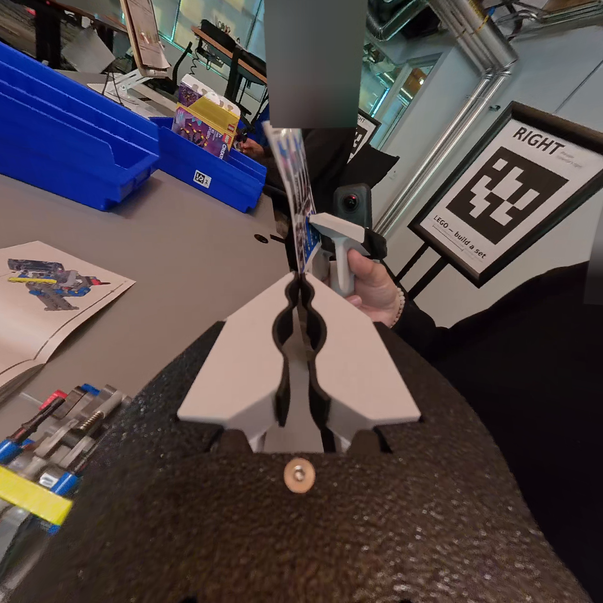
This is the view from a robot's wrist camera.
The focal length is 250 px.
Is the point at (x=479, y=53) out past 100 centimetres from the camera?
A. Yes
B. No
A. Yes

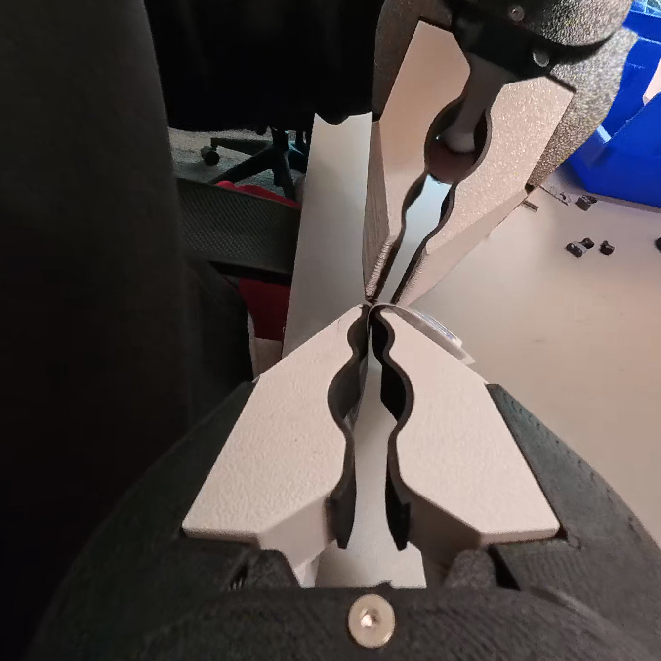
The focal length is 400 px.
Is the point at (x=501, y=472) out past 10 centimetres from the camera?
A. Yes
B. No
B. No

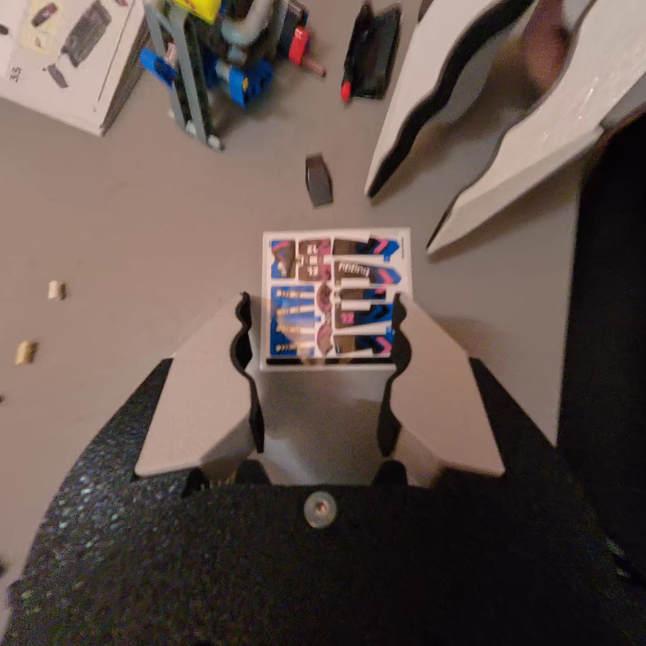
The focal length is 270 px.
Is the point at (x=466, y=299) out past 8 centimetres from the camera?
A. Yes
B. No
A. Yes

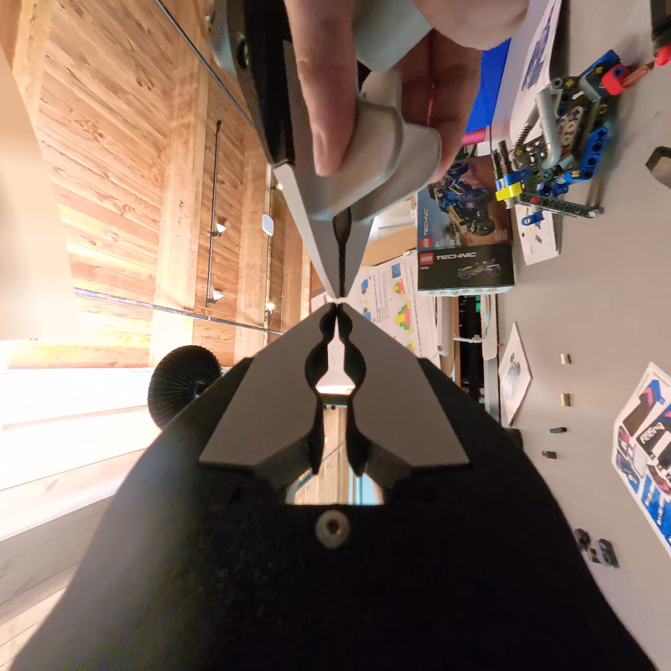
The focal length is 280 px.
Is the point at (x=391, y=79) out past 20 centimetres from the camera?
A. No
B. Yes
A. No

